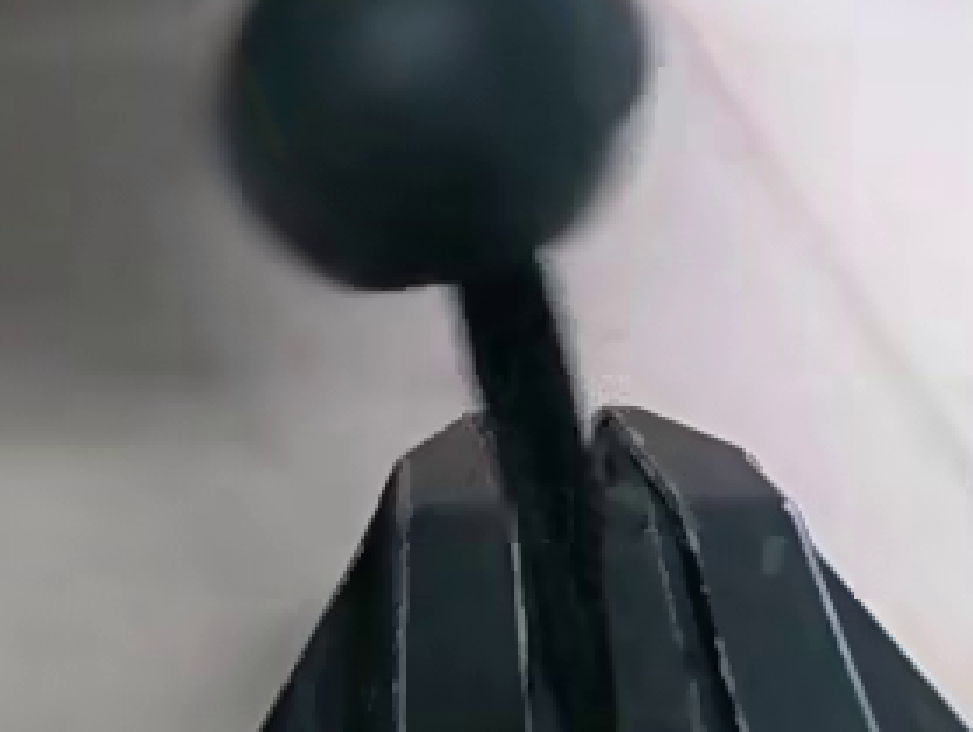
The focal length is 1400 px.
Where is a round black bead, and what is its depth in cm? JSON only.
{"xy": [432, 99], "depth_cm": 7.5}
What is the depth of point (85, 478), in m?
0.099
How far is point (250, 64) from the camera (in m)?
0.082
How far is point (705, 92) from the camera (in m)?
0.174
